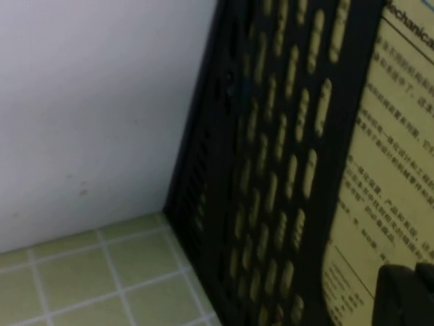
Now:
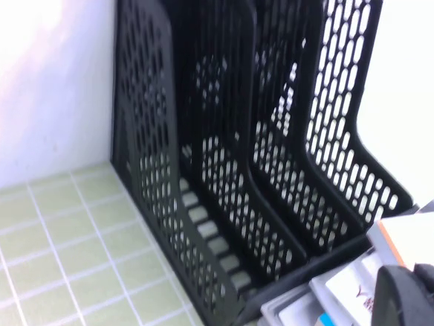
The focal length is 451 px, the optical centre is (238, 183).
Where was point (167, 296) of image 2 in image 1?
out of view
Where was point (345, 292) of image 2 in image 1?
out of view
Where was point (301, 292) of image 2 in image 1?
out of view
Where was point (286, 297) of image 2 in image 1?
out of view
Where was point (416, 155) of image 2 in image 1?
out of view
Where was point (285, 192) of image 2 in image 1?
hidden
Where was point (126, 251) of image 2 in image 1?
out of view
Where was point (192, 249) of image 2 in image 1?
out of view
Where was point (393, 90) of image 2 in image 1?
out of view
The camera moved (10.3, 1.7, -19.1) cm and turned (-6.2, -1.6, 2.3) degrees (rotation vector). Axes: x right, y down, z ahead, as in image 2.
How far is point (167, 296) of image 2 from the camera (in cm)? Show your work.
Same point in image 1: out of view, so can't triangulate
Depth by eye ≈ 50.7 cm
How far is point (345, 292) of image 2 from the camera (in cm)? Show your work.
Same point in image 1: out of view, so can't triangulate
Depth by eye ≈ 43.0 cm
